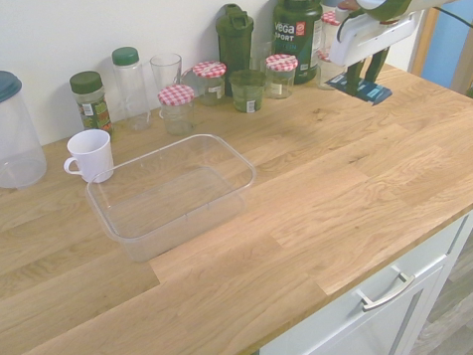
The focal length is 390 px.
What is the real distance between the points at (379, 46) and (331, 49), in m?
0.098
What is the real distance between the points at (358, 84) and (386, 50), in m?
0.076
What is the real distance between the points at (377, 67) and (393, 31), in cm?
7.8
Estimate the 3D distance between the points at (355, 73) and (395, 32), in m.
0.095
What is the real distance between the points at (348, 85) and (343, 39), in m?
0.145
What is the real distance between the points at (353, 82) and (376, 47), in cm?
7.7
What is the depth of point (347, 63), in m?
0.665
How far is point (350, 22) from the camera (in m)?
0.625
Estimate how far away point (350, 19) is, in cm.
61.9
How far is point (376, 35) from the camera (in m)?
0.663
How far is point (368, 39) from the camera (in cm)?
65.7
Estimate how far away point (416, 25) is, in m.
0.712
